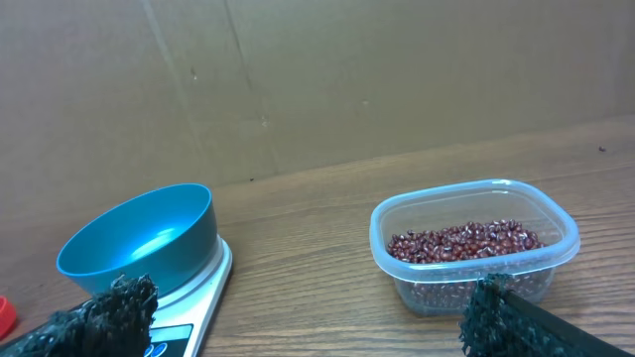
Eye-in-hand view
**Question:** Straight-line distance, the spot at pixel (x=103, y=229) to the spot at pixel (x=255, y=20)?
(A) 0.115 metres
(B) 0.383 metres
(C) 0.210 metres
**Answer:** B

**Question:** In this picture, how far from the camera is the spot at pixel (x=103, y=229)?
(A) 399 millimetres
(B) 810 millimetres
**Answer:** A

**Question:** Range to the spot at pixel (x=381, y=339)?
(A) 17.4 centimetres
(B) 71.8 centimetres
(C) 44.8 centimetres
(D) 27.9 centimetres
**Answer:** D

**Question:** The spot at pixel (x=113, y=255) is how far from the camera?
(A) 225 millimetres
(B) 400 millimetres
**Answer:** B

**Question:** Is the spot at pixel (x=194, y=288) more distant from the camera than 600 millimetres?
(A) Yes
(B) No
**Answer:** B

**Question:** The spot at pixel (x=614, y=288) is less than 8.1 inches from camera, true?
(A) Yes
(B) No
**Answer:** B

